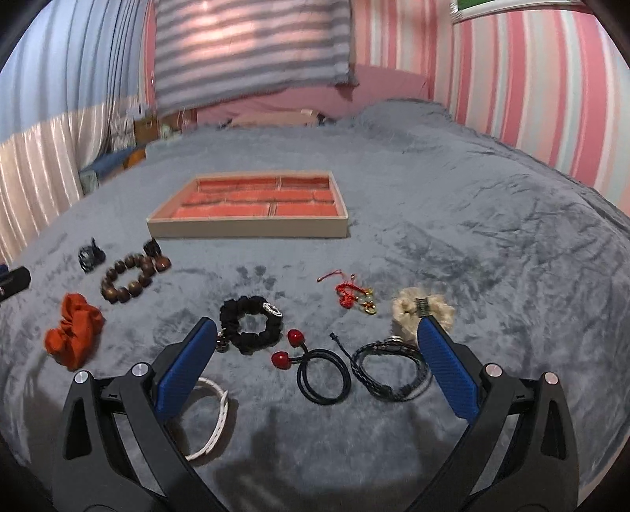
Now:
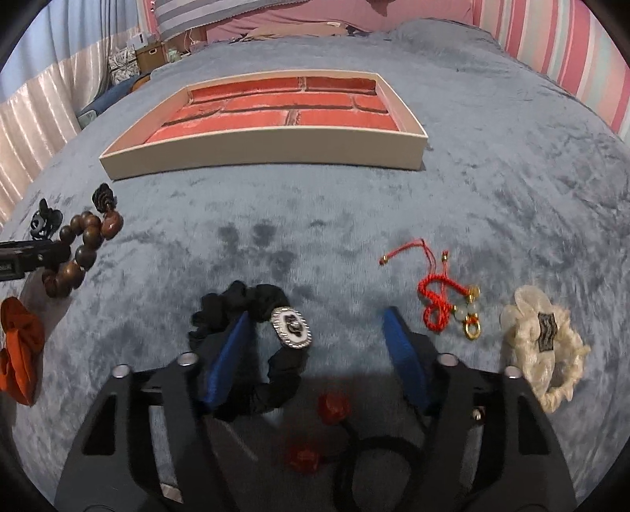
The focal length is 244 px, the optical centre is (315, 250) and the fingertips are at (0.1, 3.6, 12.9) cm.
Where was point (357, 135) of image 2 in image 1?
[308, 221]
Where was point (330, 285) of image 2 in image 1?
[293, 291]
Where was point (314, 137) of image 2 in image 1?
[285, 223]
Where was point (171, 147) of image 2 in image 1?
[198, 224]
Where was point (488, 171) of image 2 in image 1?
[394, 231]
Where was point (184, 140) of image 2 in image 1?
[206, 221]
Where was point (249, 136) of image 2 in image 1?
[247, 222]
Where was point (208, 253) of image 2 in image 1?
[232, 278]
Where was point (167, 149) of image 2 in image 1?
[195, 225]
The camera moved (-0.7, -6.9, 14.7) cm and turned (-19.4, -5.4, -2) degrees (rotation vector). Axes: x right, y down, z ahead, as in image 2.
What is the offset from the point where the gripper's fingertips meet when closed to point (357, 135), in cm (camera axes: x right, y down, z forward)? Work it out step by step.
Same point in image 1: (308, 221)
Lens distortion: too large to triangulate
Estimated depth ≈ 17.0 cm
Right of the camera ≈ 3.3 cm
Down from the camera ≈ -8.8 cm
Offset = (right, down, depth) − fingertips = (3.3, -8.8, 17.0) − (0.1, 3.6, 12.9) = (3.2, -12.4, 4.1) cm
Would the fingertips close on that exact spot? no
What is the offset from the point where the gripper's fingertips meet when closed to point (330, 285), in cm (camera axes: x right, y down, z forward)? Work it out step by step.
Same point in image 1: (293, 291)
Lens distortion: small
With the camera's turn undone = (293, 291) rotated by (19.4, 5.4, 2) degrees = (316, 207)
Parallax in y = 207 − 285 = -78 px
Pixels from centre = 207 − 250 = -43 px
Depth = (focal length × move down − pixels from centre × move ahead) ÷ parallax = (244 × (-6.9) − (-43) × 14.7) ÷ (-78) = (-1683.6 − (-632.1)) ÷ (-78) = -1051.5 ÷ (-78) = 13.5 cm
Right of the camera = (x − centre x) × depth ÷ focal length = (330 − 315) × 13.5 ÷ 244 = 0.8 cm
Down from the camera = (y − centre y) × depth ÷ focal length = (285 − 250) × 13.5 ÷ 244 = 1.9 cm
Offset = (right, down, depth) − fingertips = (0.8, 1.9, 13.5) − (0.1, 3.6, 12.9) = (0.7, -1.7, 0.6) cm
Would the fingertips close on that exact spot? maybe
